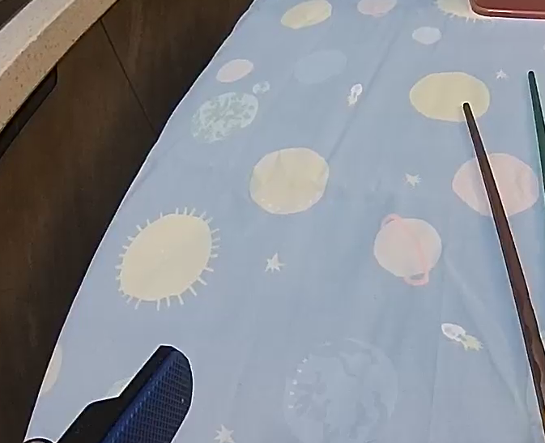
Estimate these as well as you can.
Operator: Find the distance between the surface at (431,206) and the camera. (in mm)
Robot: 258 mm.
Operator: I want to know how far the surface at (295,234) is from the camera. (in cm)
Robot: 27.3 cm.
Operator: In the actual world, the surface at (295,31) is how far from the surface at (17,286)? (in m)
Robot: 0.363 m.
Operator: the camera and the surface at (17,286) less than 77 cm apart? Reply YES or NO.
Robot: YES.
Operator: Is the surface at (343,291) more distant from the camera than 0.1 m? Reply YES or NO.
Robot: YES.
